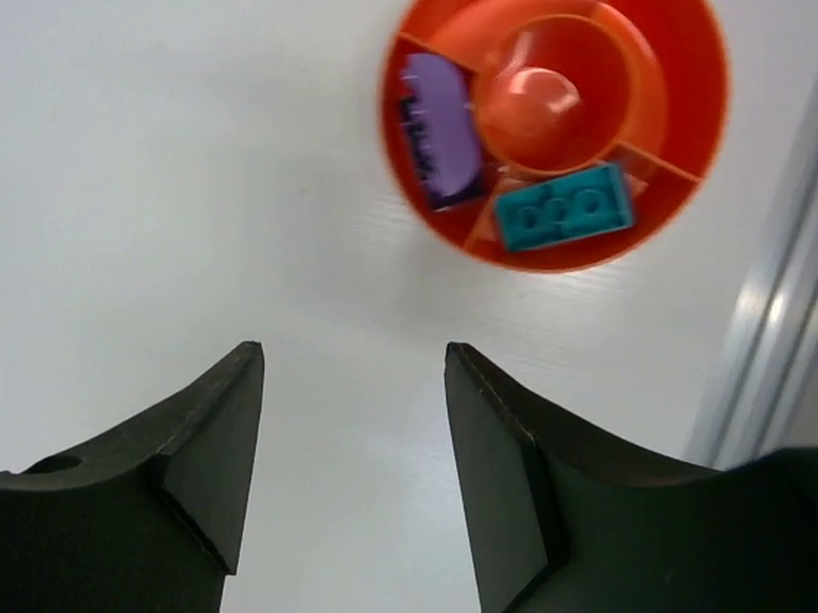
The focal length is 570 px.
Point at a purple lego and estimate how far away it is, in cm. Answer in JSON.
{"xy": [436, 128], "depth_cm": 24.7}
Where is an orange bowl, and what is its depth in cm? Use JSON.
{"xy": [679, 3], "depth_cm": 24.2}
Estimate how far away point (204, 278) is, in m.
0.39
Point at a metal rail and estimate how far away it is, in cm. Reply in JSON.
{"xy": [762, 352], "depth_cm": 34.8}
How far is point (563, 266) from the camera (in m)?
0.26
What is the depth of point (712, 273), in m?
0.33
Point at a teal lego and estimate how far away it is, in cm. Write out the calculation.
Pixel: (561, 208)
Endpoints: (498, 228), (630, 192)
Span in the image = √((630 − 498)² + (228 − 192)²) = 137 px
Actual span ≈ 6.4 cm
Depth = focal length × actual span / span in the image = 570 × 6.4 / 137 = 26.6 cm
